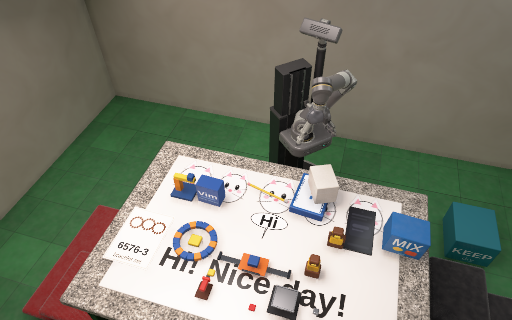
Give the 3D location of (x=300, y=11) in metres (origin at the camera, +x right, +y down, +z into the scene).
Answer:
(0.328, -1.096, 2.803)

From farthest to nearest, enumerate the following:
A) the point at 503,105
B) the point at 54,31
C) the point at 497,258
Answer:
the point at 54,31 → the point at 503,105 → the point at 497,258

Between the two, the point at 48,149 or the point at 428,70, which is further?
the point at 48,149

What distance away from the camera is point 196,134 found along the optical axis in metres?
3.571

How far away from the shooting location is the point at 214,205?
205.2 centimetres

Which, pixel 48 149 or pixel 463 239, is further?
pixel 48 149

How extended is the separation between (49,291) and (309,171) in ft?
6.091

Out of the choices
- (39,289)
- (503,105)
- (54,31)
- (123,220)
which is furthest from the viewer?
(54,31)

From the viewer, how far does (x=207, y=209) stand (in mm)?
2038

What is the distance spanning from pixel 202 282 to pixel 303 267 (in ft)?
1.563

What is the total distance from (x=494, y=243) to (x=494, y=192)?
0.737 meters

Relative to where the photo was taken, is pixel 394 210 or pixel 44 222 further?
pixel 44 222

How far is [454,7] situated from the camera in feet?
8.156

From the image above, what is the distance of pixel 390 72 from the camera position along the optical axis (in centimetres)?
293.3

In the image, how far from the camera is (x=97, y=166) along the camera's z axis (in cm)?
329.4

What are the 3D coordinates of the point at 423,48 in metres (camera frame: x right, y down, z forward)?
(1.204, -0.802, 2.731)

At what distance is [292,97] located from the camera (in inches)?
88.32

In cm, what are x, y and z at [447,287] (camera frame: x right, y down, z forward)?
(121.4, 80.8, 240.8)

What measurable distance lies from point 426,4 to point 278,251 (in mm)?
1918

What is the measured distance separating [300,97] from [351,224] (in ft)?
2.653

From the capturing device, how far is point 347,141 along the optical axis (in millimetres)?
3487

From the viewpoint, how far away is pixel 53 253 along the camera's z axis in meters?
2.705

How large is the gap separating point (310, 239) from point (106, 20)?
2.717 metres
